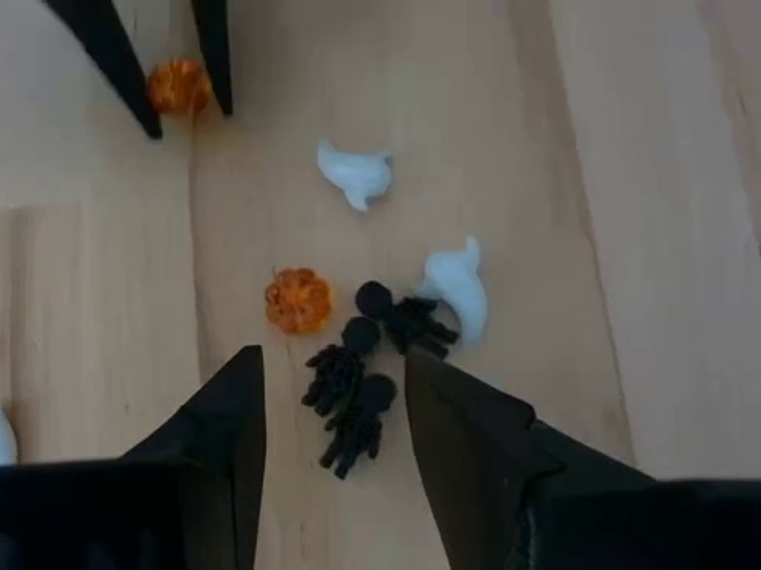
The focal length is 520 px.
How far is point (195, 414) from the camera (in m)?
0.073
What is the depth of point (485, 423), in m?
0.075
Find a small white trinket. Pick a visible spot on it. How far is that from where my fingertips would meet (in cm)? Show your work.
Where the fingertips would meet: pixel (364, 379), depth ~ 11.0 cm
Small white trinket: pixel (357, 173), depth ~ 17.2 cm
Ahead = object depth - fingertip depth = 17.2 - 11.0 = 6.2 cm
Right of the fingertips ~ 0.3 cm
Down from the fingertips ~ -5.8 cm
Total distance = sqrt(ahead**2 + right**2 + down**2) = sqrt(6.2**2 + 0.3**2 + (-5.8)**2) = 8.5 cm
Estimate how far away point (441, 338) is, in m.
0.161
